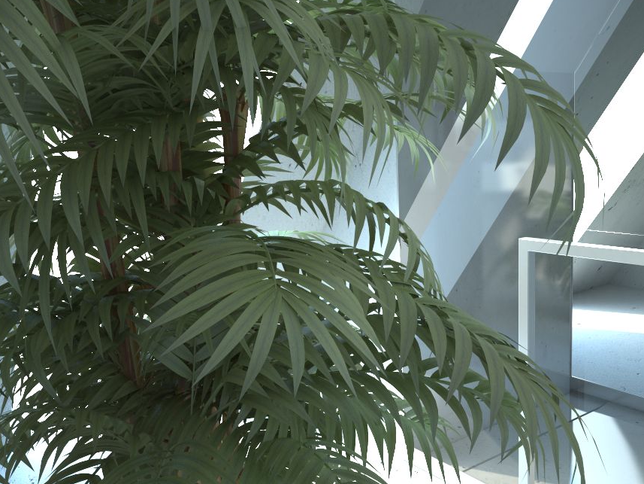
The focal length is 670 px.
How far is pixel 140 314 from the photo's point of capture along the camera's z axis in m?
0.74

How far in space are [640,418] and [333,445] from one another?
1.20m

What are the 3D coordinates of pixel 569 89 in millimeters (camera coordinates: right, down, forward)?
(623, -383, 1680)

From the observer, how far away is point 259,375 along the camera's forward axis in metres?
0.73

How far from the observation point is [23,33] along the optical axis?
43 centimetres

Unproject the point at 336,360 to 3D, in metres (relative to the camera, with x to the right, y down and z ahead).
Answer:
(0.01, 0.08, 0.45)

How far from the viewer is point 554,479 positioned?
6.12 ft

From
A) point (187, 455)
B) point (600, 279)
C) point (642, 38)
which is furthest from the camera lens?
point (600, 279)

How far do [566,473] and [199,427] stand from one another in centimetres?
140

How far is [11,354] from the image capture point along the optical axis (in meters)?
0.70

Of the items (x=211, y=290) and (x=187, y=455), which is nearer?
(x=211, y=290)

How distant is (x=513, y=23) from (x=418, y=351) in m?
1.38

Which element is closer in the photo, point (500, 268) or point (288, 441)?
point (288, 441)

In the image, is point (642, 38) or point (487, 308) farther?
point (487, 308)

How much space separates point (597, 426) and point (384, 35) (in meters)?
1.47

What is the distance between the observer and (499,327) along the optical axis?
6.42 ft

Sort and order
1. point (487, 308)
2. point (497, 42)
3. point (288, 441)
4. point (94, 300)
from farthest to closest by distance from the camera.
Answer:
point (487, 308)
point (497, 42)
point (94, 300)
point (288, 441)

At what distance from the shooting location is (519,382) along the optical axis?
0.59 metres

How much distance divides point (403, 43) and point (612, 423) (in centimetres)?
145

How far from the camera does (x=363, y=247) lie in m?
2.42

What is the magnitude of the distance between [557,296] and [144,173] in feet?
4.57

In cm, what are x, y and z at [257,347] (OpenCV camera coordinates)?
(-4, 7, 44)

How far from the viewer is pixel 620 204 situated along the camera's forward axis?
161 centimetres
